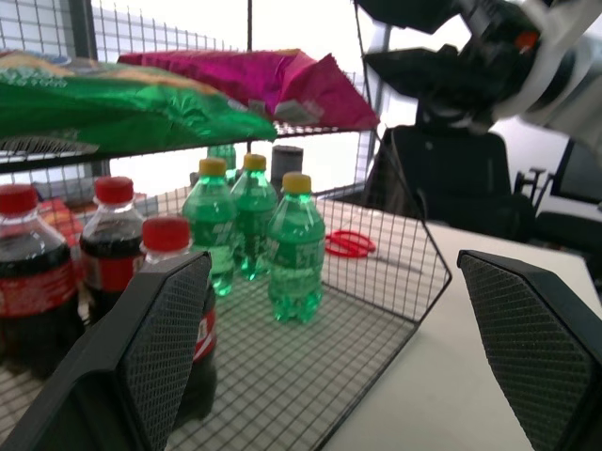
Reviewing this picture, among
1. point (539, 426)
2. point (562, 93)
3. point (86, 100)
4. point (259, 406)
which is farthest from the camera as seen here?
point (259, 406)

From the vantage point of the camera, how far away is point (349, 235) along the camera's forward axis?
63.8 centimetres

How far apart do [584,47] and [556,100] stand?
0.111ft

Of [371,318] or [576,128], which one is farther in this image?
[371,318]

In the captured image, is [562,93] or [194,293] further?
[562,93]

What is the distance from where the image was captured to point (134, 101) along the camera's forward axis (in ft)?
0.503

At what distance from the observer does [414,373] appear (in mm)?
342

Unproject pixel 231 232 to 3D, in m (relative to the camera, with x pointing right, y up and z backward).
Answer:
(-0.074, -0.005, -0.403)

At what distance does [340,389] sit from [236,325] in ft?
0.429

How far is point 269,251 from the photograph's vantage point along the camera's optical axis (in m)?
0.374

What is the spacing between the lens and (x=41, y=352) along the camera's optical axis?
285mm

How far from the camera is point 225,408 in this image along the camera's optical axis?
0.957 feet

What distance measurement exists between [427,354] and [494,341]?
12.29 inches

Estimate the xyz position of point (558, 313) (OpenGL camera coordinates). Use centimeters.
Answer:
(4.6, -1.5, -6.6)

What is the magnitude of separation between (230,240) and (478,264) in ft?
1.102

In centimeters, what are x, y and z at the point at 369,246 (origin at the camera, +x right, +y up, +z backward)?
(11.0, -3.0, -59.5)

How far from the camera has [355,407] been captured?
298 mm

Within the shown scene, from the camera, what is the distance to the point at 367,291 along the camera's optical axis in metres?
0.470

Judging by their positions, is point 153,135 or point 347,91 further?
point 347,91

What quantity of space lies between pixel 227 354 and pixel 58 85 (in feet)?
0.912

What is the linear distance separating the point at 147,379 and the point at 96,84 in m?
0.129

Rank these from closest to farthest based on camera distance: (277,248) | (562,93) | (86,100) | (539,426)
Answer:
1. (539,426)
2. (86,100)
3. (562,93)
4. (277,248)

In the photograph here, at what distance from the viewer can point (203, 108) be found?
0.606 feet
